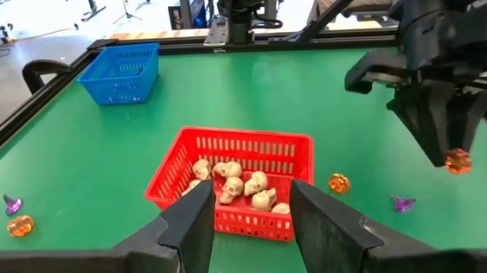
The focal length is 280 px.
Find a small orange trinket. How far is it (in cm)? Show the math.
Location: (339, 182)
Opposite edges: (329, 178), (349, 188)
Span in pixels = √((349 - 329)² + (188 - 178)²) = 22 px
Actual span ≈ 2.4 cm
Depth = focal length × actual span / span in pixels = 280 × 2.4 / 22 = 30.5 cm
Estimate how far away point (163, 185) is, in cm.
28.0
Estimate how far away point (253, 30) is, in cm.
66.8
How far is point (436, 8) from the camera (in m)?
0.26
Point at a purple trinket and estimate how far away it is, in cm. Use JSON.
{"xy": [14, 204], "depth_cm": 31.9}
